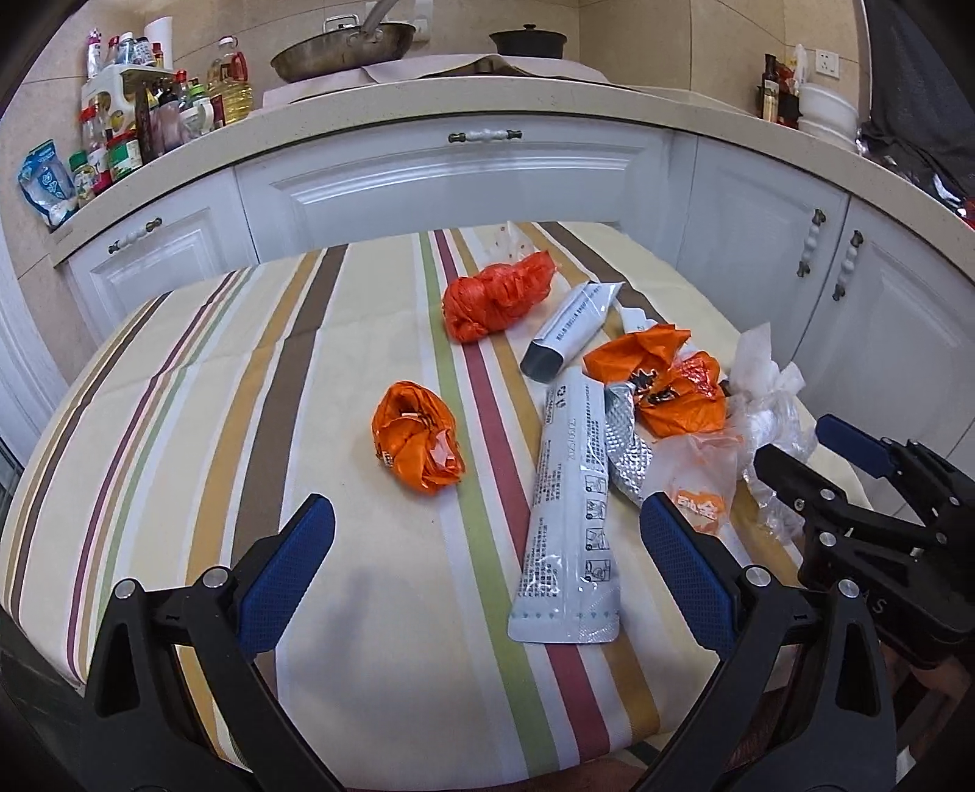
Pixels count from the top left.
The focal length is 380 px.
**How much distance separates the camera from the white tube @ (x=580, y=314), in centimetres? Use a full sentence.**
The white tube @ (x=580, y=314) has a depth from the camera of 25.8 centimetres.

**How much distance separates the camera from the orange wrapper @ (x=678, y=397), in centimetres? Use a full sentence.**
The orange wrapper @ (x=678, y=397) has a depth from the camera of 19.3 centimetres.

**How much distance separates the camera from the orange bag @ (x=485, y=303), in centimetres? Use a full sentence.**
The orange bag @ (x=485, y=303) has a depth from the camera of 25.5 centimetres.

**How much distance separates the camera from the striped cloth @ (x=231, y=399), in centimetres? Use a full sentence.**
The striped cloth @ (x=231, y=399) has a depth from the camera of 23.8 centimetres.

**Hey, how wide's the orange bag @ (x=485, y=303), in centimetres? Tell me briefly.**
The orange bag @ (x=485, y=303) measures 4.6 centimetres across.

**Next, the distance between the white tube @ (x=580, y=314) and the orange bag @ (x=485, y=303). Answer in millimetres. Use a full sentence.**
The direct distance between the white tube @ (x=580, y=314) and the orange bag @ (x=485, y=303) works out to 67 millimetres.

